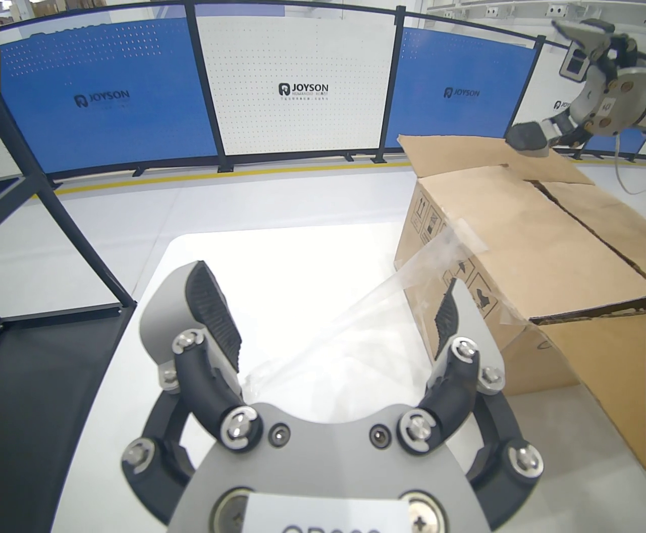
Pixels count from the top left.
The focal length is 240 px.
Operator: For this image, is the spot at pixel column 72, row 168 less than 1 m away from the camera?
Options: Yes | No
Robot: No
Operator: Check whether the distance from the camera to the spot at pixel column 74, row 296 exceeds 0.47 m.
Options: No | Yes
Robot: Yes
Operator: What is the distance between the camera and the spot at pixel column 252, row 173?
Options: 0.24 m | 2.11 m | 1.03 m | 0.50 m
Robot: 2.11 m
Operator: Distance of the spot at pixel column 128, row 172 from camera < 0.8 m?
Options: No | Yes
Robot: No
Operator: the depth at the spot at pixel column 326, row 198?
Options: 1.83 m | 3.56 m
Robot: 1.83 m
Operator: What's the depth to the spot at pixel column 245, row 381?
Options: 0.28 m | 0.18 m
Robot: 0.28 m
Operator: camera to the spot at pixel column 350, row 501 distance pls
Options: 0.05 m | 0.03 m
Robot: 0.05 m
